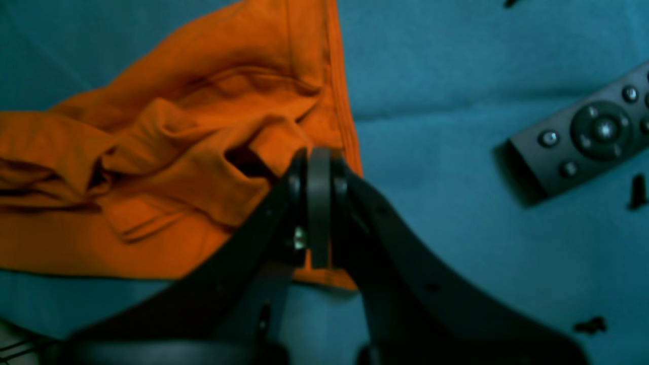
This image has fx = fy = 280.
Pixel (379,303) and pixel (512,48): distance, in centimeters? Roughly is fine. 17 cm
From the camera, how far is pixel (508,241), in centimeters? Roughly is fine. 16 cm
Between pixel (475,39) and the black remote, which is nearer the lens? the black remote
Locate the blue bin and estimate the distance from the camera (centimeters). no blue bin in view
